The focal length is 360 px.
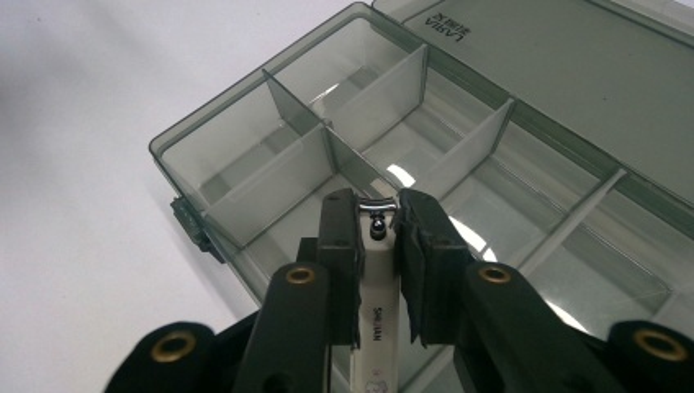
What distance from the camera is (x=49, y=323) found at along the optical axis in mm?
170

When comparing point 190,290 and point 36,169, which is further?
point 36,169

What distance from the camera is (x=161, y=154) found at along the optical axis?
0.523 ft

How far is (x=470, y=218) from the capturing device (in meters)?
0.169

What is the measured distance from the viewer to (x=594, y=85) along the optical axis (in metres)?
0.194

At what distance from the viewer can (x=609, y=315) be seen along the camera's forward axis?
5.68 inches

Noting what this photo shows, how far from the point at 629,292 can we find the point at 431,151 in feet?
0.346

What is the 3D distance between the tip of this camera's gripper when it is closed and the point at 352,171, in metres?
0.056

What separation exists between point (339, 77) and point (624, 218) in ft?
0.529

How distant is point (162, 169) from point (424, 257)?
0.407ft

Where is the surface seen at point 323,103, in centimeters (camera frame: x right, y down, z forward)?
(-1.4, -5.4, 21.0)

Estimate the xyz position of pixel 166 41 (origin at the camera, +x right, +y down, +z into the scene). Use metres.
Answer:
(-0.130, -0.112, 0.255)

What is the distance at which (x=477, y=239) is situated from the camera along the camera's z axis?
0.537 feet

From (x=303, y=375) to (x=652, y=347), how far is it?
0.172 ft

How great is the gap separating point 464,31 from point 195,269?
0.210 metres

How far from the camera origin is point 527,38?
21.5 centimetres

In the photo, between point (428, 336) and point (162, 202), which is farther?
point (162, 202)

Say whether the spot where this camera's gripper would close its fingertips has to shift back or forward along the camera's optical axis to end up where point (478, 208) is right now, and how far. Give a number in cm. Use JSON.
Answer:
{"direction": "forward", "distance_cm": 5.8}

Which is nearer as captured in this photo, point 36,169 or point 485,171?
point 485,171

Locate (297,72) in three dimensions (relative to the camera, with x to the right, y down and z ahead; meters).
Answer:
(-0.026, -0.064, 0.186)

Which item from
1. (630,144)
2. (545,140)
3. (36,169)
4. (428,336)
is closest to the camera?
(428,336)

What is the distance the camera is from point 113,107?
23.1cm

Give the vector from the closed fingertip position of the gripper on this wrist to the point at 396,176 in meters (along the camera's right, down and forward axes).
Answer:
(0.017, -0.017, 0.072)

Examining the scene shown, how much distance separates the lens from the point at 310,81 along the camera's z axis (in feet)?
0.643

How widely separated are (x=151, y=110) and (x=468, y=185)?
198mm

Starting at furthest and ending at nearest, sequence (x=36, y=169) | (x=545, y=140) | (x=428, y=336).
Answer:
1. (x=36, y=169)
2. (x=545, y=140)
3. (x=428, y=336)

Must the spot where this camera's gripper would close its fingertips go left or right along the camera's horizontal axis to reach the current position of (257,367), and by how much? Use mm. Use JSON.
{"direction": "left", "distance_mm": 21}
